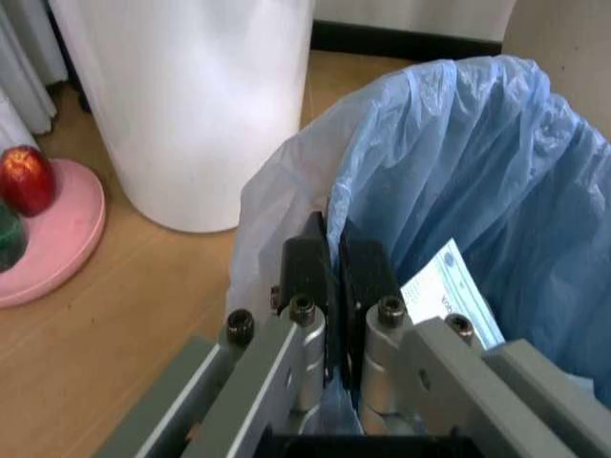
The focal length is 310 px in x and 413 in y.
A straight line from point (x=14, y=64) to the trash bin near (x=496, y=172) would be 703 millimeters long.
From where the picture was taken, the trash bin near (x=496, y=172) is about 205 millimeters away.
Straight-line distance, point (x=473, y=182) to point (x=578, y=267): 79 millimeters.
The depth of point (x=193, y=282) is 478 millimeters.
